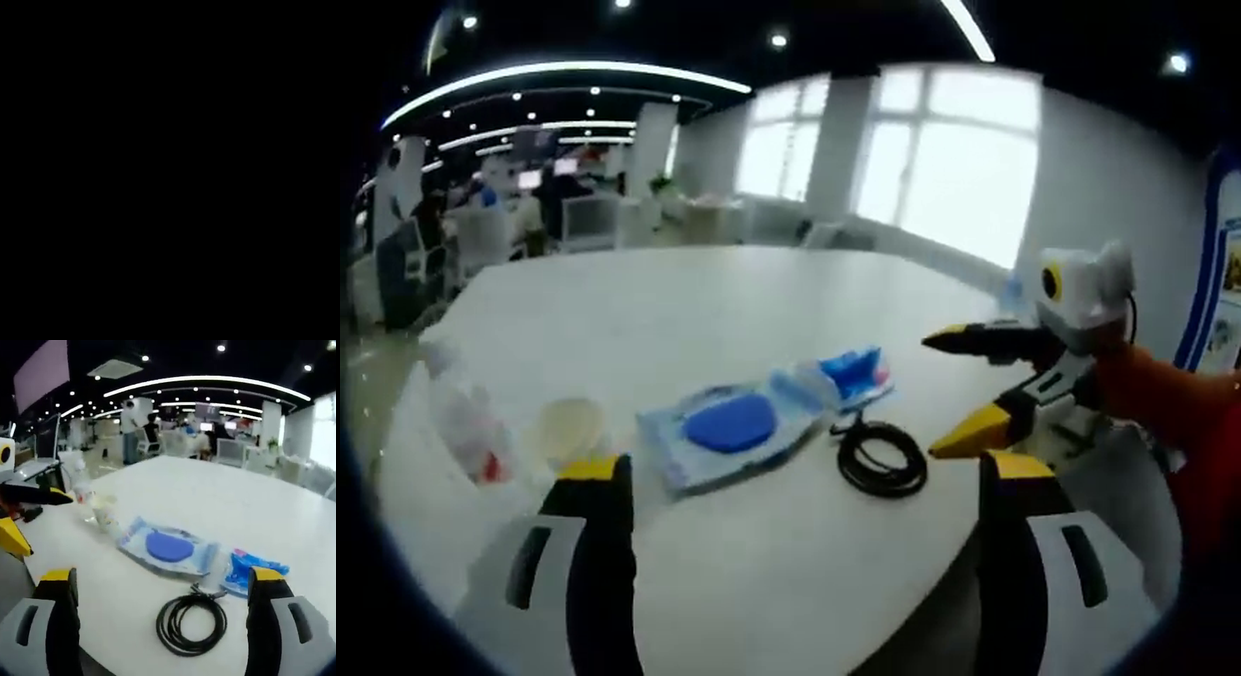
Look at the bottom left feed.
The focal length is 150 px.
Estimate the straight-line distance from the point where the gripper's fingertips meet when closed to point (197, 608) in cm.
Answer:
14.1

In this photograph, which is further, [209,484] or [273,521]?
[209,484]

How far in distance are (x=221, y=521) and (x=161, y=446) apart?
107.23 inches

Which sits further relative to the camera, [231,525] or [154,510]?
[154,510]

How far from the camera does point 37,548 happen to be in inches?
10.74

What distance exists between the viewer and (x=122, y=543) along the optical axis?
317 millimetres

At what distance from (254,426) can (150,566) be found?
5.787 m

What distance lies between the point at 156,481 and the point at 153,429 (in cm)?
254.4

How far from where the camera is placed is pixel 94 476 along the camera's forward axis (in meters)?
3.114

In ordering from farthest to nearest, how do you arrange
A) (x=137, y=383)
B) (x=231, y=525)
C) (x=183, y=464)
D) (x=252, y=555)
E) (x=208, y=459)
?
(x=137, y=383)
(x=208, y=459)
(x=183, y=464)
(x=231, y=525)
(x=252, y=555)

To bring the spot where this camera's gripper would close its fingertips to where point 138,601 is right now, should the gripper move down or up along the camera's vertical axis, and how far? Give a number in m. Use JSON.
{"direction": "down", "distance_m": 0.104}

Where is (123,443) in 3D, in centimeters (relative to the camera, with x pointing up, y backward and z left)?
(163.3, -341.8, 111.9)

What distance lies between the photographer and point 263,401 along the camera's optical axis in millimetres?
3482

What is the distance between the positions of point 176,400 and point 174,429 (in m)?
2.283

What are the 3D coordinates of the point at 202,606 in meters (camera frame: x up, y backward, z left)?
(-0.165, -0.203, -0.058)

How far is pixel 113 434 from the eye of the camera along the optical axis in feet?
14.804

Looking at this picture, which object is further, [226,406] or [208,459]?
[226,406]

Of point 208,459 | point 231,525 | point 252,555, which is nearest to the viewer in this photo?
point 252,555

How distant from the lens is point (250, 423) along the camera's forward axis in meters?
4.191

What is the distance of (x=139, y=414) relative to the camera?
3011 millimetres

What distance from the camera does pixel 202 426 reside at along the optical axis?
294.1cm

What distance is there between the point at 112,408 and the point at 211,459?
4168 millimetres

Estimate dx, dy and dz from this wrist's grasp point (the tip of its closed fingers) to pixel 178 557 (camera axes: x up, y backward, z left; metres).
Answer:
(-0.046, -0.158, -0.017)

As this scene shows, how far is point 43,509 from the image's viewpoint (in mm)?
441

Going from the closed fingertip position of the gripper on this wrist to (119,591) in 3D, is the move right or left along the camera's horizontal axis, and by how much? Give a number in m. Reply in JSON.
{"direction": "left", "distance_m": 0.088}

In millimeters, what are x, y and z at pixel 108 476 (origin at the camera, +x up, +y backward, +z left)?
(175, -757, 323)

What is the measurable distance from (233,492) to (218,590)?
459 millimetres
